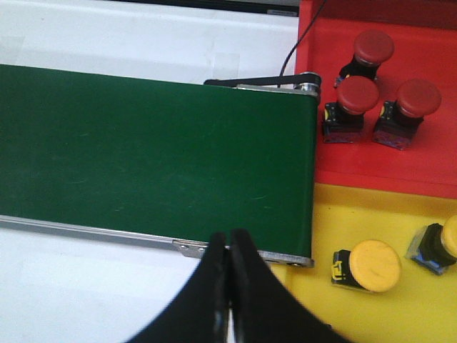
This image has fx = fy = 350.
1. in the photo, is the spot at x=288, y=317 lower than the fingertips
yes
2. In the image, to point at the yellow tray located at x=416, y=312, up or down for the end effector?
down
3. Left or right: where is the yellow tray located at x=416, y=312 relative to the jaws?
right
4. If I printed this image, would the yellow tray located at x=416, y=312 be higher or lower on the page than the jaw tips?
lower
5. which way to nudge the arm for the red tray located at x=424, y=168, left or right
right
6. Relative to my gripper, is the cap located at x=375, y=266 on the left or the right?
right
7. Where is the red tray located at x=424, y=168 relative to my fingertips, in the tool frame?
right by 20.2 cm; down by 6.4 cm; forward by 24.9 cm
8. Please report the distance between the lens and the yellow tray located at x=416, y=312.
31.7 cm
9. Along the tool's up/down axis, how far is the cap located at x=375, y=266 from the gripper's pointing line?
down by 9.2 cm
